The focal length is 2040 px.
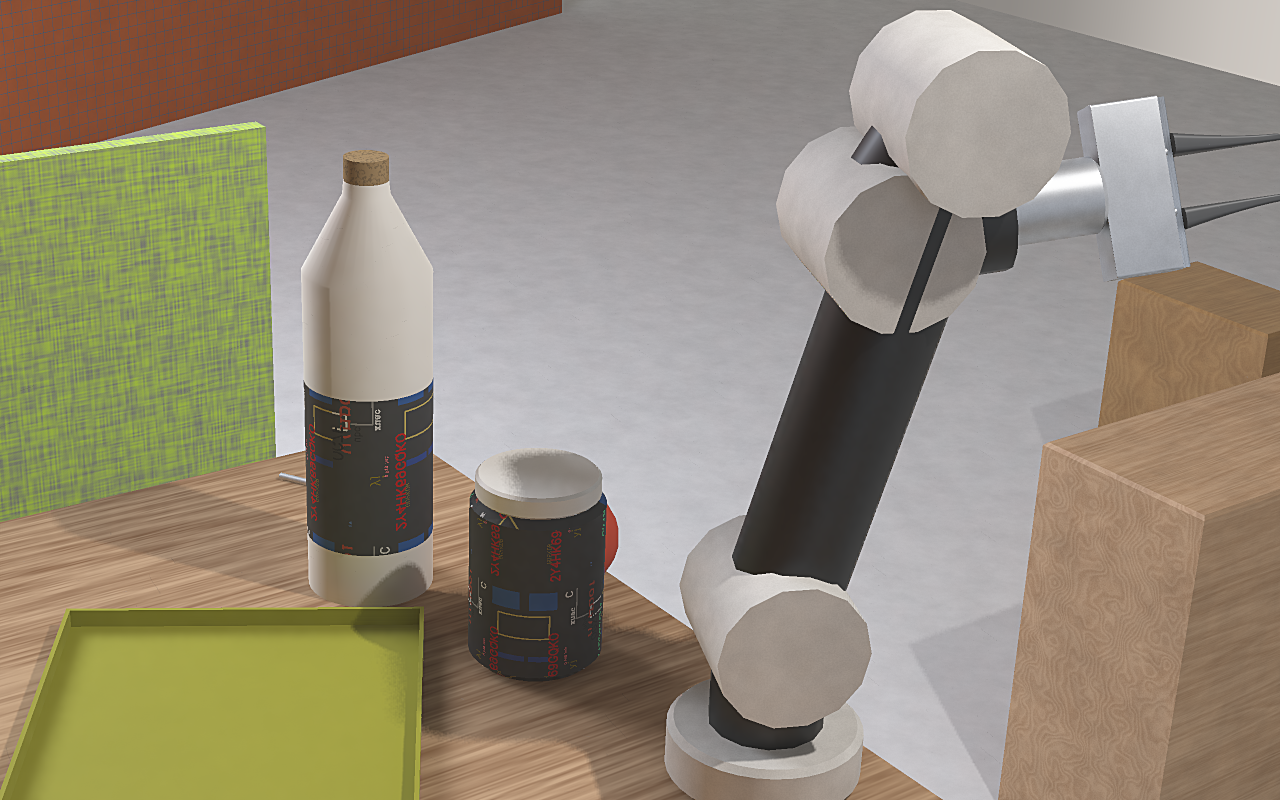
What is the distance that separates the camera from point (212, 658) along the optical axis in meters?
1.336

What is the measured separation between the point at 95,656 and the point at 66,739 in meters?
0.101

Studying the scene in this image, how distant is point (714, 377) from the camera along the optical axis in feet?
12.015

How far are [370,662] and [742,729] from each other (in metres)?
0.276

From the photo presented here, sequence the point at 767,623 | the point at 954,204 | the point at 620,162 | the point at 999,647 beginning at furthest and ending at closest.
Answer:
the point at 620,162 → the point at 999,647 → the point at 767,623 → the point at 954,204

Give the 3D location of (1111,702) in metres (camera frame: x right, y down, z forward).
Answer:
(0.519, 0.333, 2.243)

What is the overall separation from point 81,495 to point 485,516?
67.0 cm

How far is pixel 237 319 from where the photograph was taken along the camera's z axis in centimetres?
186.5

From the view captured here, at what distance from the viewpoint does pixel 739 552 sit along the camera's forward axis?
3.881 feet

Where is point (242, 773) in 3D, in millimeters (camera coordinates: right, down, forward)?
(-237, 222, 1213)

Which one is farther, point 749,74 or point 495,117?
point 749,74

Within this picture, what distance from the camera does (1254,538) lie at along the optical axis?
7.061ft

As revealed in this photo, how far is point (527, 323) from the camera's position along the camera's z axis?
12.728 feet

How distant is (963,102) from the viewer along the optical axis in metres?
1.051

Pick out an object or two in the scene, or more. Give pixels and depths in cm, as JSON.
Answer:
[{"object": "jar", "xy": [536, 564], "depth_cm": 129.1}]

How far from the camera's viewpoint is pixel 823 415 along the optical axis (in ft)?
3.717

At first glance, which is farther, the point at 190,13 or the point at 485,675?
the point at 190,13

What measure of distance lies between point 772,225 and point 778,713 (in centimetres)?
339.3
